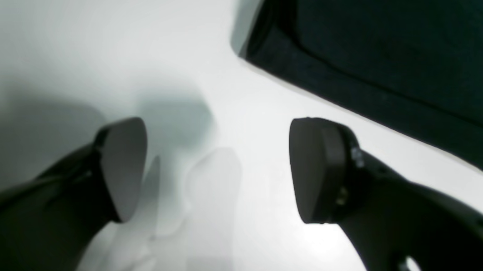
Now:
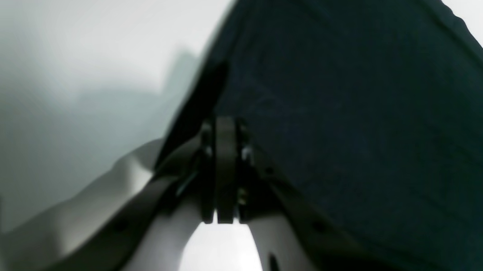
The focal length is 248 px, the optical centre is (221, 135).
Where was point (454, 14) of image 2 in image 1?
out of view
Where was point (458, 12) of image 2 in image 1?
out of view
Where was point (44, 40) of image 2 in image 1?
out of view
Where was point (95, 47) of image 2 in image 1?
out of view
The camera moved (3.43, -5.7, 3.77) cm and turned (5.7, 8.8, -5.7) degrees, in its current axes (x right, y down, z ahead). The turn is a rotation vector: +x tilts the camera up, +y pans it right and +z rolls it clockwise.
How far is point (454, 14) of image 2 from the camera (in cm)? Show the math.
Same point in image 1: out of view, so can't triangulate
Depth: about 25.4 cm
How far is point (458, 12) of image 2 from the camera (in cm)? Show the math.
Same point in image 1: out of view, so can't triangulate
Depth: about 25.8 cm
